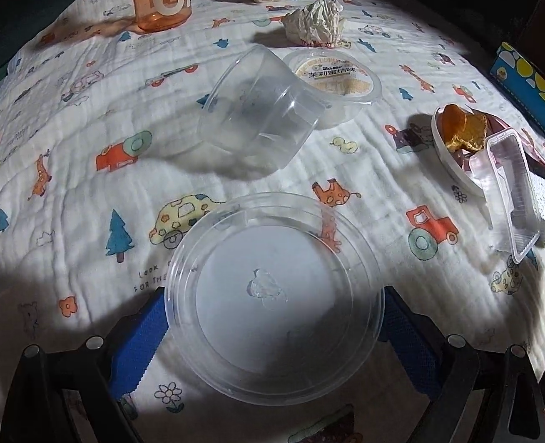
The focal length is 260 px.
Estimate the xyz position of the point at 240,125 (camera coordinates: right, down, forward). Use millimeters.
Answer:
(-16, -47, 119)

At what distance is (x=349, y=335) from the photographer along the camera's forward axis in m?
0.111

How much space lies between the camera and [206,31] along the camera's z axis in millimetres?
224

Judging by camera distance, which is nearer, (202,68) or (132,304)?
(132,304)

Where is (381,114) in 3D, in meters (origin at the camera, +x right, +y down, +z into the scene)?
(0.088, -0.086, 0.182)

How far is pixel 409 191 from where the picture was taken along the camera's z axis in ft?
0.494

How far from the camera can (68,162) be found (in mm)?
142

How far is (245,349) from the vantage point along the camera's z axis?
0.107 meters

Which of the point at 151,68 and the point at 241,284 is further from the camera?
the point at 151,68

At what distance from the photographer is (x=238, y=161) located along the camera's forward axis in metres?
0.149

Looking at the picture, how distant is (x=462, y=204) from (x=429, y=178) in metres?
0.034

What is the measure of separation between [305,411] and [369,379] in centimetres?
3.5

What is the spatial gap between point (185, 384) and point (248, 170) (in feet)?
0.393

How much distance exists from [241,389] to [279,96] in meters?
0.136

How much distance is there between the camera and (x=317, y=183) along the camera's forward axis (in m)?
0.147

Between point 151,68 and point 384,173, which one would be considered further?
point 151,68

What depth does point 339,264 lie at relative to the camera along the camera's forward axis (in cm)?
12.7

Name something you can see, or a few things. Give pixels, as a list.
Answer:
- round clear lid (274, 297)
